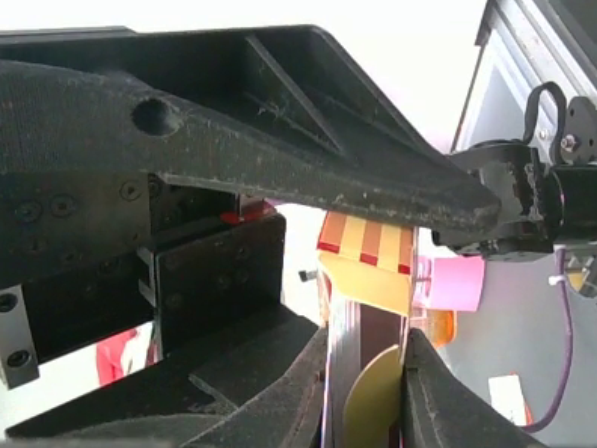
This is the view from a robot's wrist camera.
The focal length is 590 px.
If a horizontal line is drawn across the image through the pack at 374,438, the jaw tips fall above it.
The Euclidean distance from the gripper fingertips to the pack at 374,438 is 4.0 cm.
